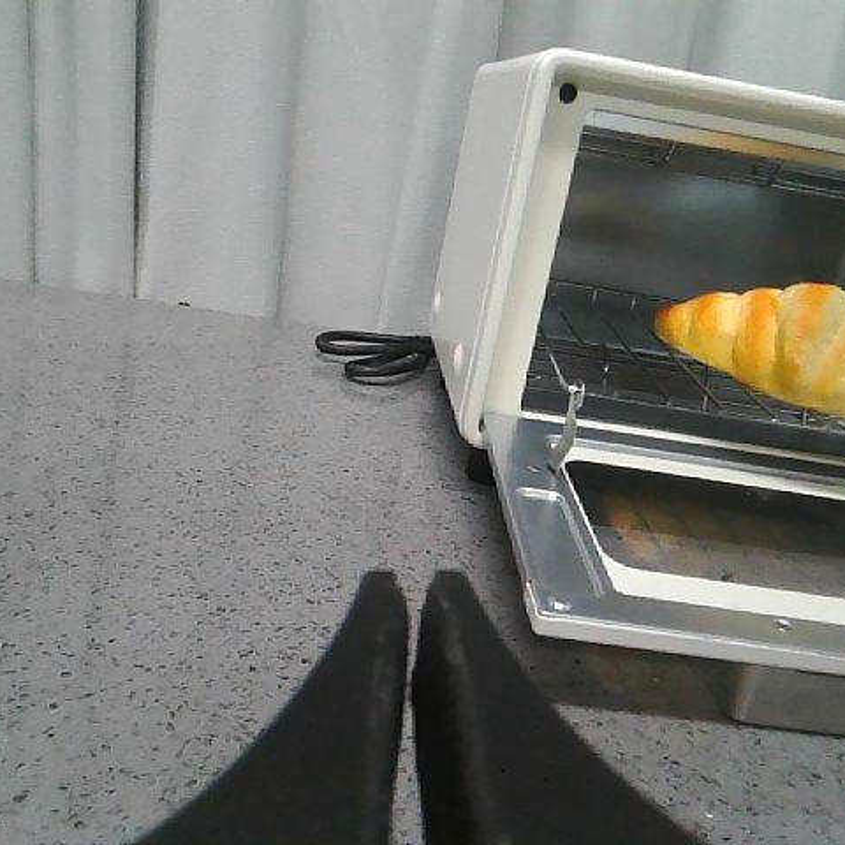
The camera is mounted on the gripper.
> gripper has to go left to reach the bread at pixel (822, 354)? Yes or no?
No.
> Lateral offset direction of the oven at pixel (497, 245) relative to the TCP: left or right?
Right.
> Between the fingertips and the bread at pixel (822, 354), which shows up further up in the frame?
The bread at pixel (822, 354).
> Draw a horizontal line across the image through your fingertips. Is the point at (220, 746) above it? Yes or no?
No.
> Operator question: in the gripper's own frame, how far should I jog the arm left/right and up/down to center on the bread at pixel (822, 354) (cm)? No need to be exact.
Right by 18 centimeters, then down by 5 centimeters.
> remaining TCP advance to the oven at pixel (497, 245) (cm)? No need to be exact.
Approx. 29 centimeters.
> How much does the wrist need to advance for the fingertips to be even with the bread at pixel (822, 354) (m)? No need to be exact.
Approx. 0.26 meters.
